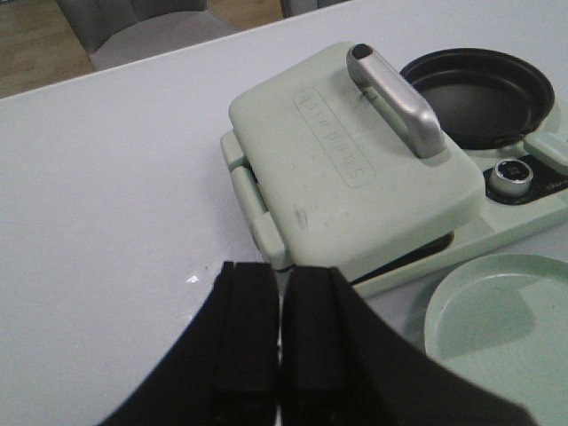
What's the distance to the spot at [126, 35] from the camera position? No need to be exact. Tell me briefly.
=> Looks like 1.47 meters.
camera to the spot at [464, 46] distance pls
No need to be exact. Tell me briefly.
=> About 0.68 meters from the camera.
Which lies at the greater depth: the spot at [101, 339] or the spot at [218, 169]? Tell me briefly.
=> The spot at [218, 169], it's more distant.
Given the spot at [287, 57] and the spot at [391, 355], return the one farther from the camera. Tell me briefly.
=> Looks like the spot at [287, 57].
